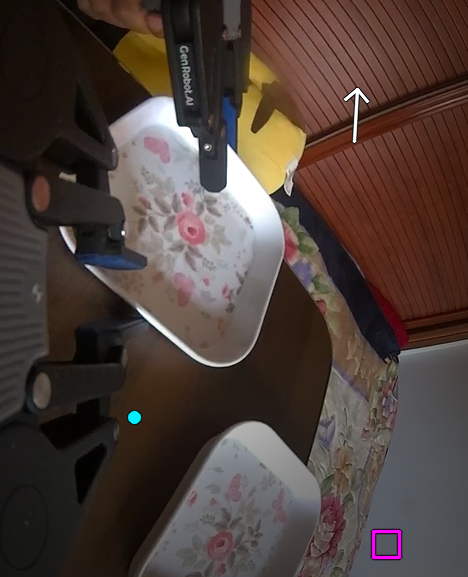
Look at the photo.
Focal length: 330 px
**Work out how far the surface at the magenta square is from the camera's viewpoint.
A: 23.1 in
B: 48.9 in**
B

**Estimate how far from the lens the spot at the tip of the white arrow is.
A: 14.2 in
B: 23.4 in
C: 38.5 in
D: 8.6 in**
B

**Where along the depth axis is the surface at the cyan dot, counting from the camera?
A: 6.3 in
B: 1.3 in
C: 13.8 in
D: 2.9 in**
A

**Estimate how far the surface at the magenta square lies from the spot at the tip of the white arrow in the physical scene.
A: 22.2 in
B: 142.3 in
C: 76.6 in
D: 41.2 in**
C

